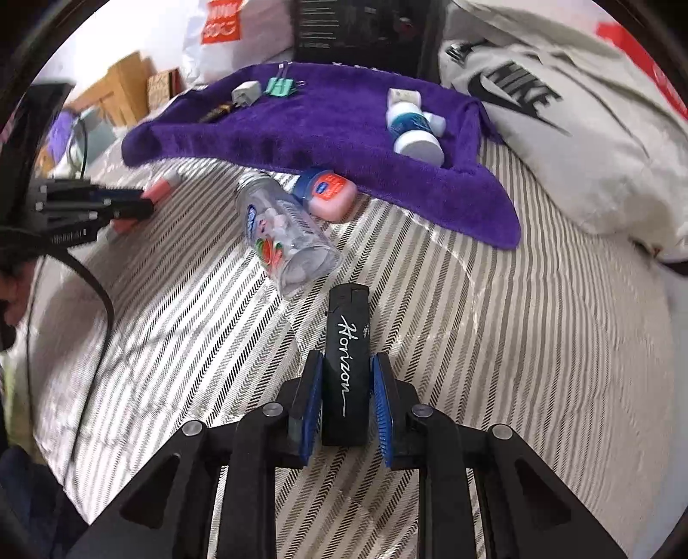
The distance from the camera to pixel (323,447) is 10.6 cm.
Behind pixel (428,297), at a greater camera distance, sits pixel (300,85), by 12.8 cm.
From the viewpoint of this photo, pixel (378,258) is 15.6 cm away.
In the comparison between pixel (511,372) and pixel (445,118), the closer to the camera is pixel (511,372).
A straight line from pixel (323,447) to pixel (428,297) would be 9.7 cm long.
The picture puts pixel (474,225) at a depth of 16.0 cm.
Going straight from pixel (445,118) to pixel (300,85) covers 19.8 cm.
